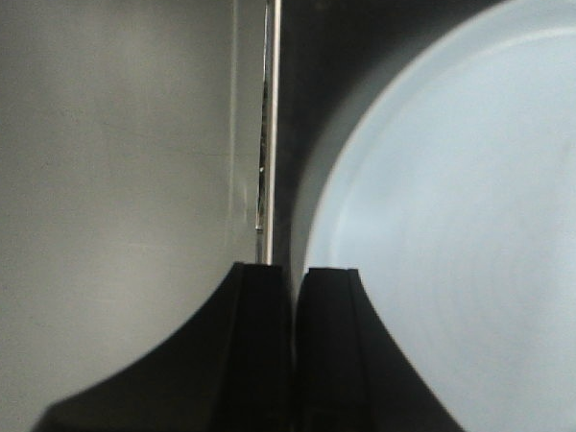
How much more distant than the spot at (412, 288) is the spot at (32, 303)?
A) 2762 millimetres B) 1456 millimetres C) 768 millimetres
C
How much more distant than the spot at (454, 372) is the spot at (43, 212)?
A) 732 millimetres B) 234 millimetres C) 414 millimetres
A
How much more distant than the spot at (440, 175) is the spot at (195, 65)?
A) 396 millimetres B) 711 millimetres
B
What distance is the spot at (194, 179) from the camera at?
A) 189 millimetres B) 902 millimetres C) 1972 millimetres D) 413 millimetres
B
